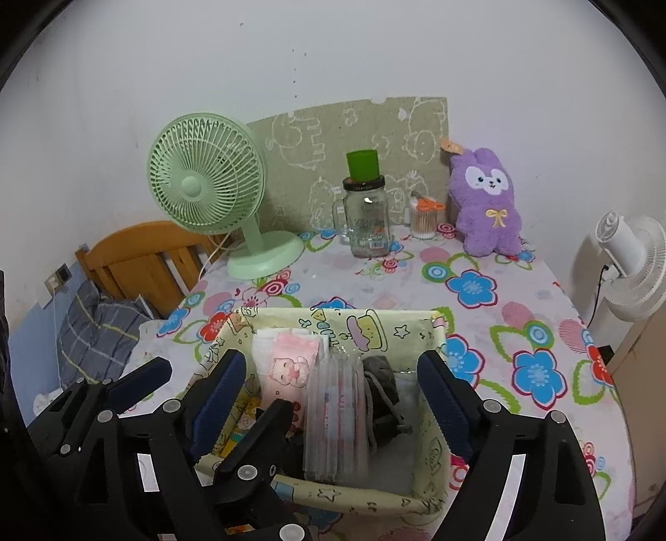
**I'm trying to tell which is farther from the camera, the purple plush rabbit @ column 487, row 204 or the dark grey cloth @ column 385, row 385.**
purple plush rabbit

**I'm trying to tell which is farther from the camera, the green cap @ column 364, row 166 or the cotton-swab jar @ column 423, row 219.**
cotton-swab jar

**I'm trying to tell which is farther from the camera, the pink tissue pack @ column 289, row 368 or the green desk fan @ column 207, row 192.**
green desk fan

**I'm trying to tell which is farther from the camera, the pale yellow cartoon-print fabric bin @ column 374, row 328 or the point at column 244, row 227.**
point at column 244, row 227

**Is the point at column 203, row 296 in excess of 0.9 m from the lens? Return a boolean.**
false

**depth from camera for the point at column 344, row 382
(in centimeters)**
18.3

